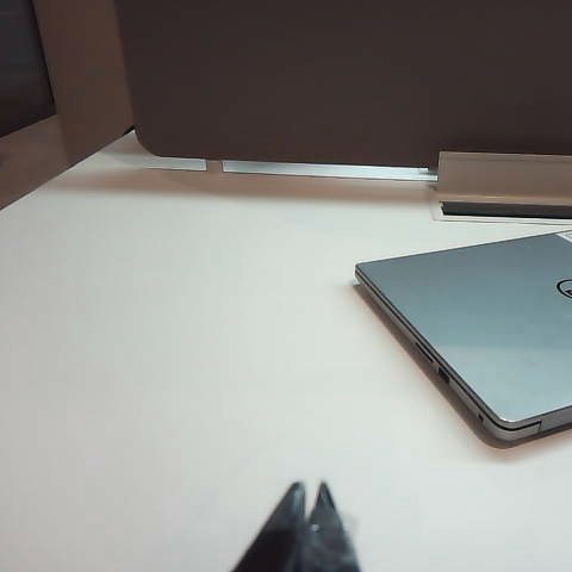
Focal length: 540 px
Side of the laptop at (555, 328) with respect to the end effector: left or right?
right
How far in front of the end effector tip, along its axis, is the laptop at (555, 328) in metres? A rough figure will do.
approx. 0.28 m
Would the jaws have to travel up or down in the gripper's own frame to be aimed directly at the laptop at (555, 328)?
down
